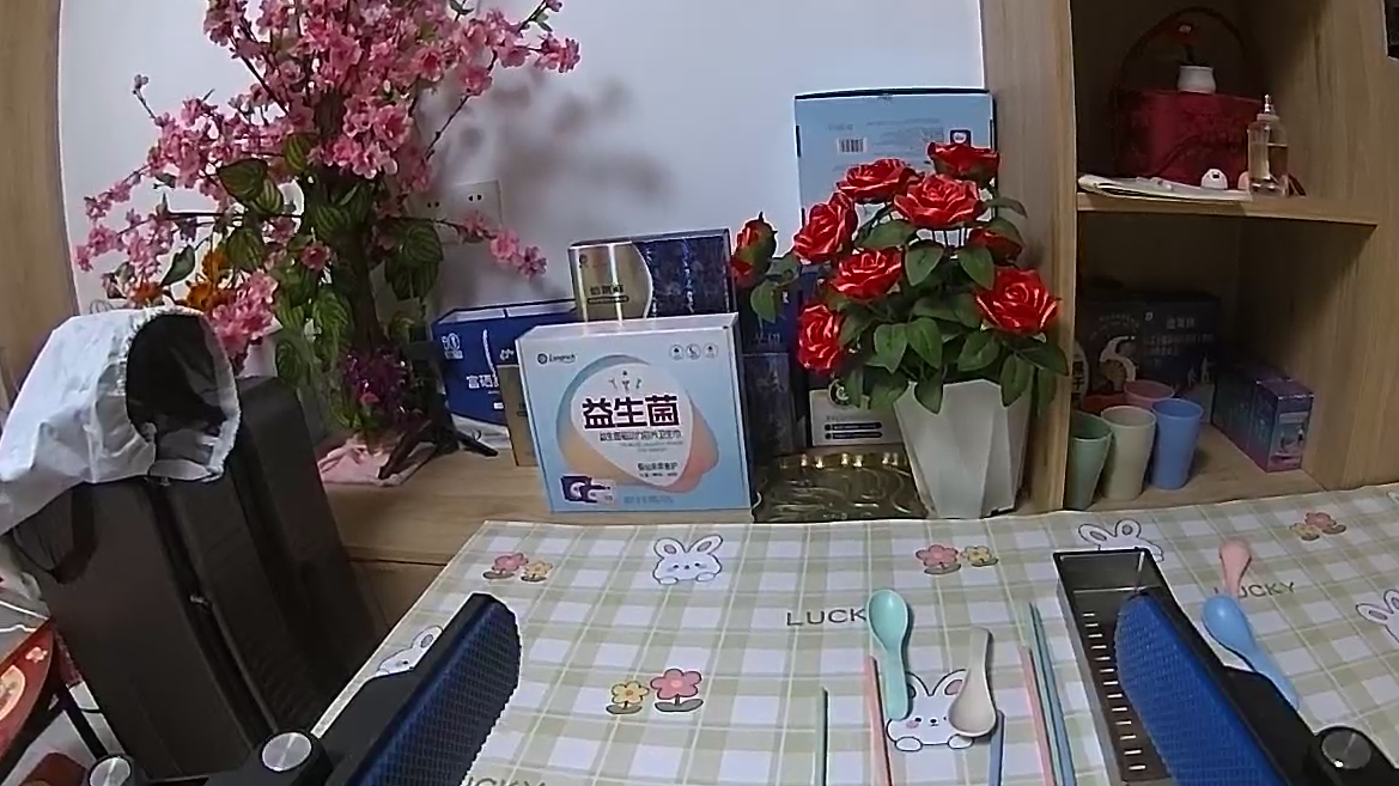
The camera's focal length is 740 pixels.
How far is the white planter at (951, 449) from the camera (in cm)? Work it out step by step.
Actual size ≈ 13.3 cm
Opposite edges: (907, 449), (1023, 449)
Size in pixels = 1023 - 907 = 116 px
Depth = focal length · actual size / size in pixels = 740 · 13.3 / 116 = 84.8 cm
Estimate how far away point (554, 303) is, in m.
1.081
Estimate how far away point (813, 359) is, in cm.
75.6
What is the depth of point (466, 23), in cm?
76.2
